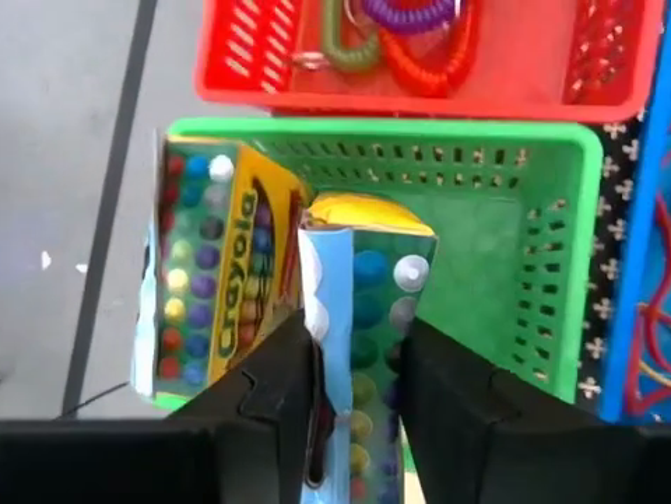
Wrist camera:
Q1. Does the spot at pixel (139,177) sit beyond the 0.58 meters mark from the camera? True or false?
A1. True.

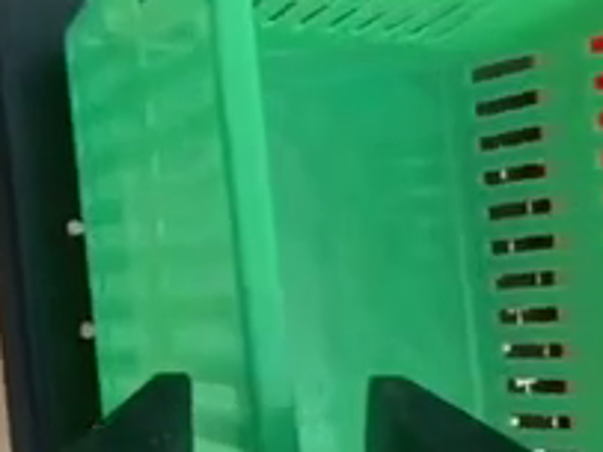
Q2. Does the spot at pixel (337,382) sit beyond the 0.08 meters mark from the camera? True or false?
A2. True.

